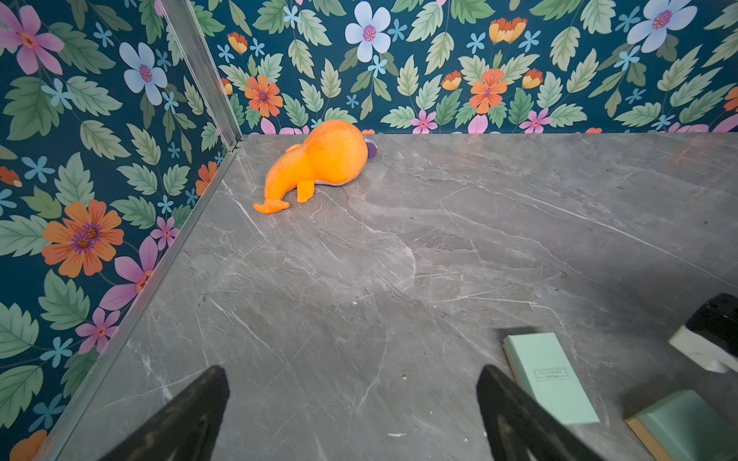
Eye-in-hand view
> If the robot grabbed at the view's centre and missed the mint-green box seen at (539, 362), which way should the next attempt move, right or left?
Right.
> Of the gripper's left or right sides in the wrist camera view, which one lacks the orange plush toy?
Right.
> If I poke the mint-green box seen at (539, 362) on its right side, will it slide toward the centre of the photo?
Yes.
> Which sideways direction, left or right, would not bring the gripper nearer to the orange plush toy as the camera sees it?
Right.
